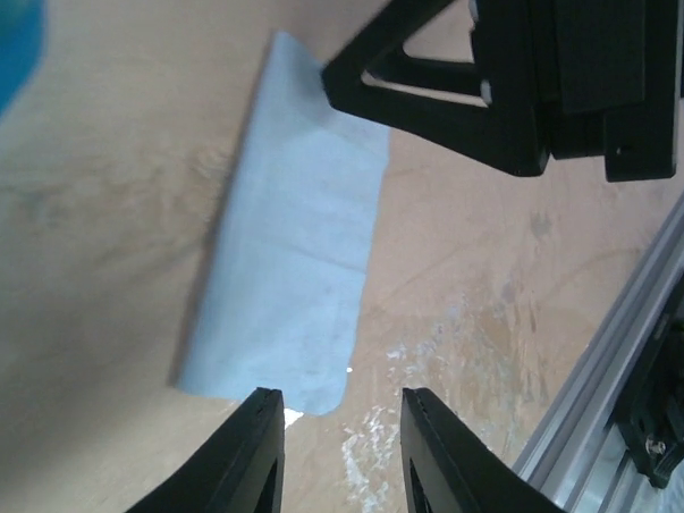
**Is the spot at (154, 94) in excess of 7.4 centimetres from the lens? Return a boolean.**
true

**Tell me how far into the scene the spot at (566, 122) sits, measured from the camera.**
around 12 centimetres

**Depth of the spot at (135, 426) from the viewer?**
around 13 centimetres

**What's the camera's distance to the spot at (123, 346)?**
around 13 centimetres

